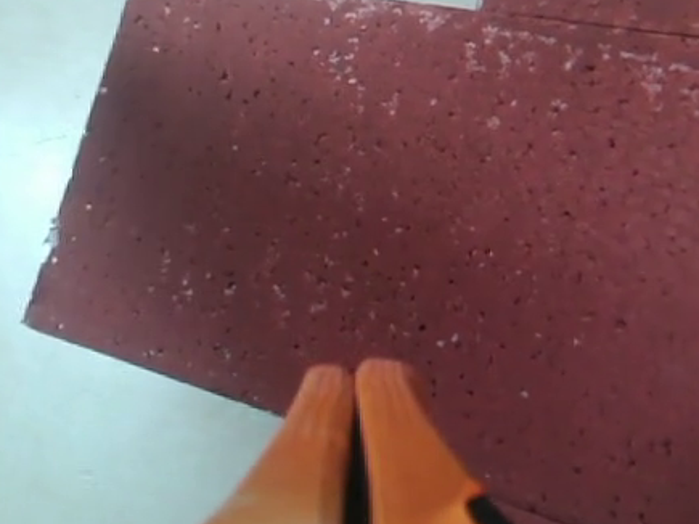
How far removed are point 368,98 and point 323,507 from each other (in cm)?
15.6

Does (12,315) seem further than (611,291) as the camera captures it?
Yes

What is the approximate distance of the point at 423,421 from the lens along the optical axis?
0.324 feet

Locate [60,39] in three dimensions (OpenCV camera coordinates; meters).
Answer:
(-0.117, -0.090, 0.320)

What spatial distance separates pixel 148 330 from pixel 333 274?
6.1 centimetres

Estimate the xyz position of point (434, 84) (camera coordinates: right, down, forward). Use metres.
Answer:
(0.023, -0.048, 0.213)

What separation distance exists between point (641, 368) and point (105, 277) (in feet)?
0.515

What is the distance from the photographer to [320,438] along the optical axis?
9.3cm

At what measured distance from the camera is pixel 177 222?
0.238 metres

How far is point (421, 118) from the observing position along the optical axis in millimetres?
213

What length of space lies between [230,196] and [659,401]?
12.6cm

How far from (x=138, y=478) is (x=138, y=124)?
122 mm

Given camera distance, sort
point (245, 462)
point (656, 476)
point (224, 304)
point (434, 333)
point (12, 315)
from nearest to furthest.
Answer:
point (656, 476)
point (434, 333)
point (224, 304)
point (245, 462)
point (12, 315)

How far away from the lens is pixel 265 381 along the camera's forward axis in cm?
22.0

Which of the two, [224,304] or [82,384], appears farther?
[82,384]

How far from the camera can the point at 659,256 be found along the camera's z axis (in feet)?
0.615

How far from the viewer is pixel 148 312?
0.782 ft

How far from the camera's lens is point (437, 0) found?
0.876 ft

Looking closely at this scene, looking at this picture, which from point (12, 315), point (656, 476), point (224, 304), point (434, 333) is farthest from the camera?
point (12, 315)

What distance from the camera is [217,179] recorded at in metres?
0.233

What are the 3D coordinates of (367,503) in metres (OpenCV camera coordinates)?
(0.002, 0.027, 0.092)

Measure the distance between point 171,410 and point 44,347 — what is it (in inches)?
2.34

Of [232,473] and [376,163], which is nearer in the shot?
[376,163]
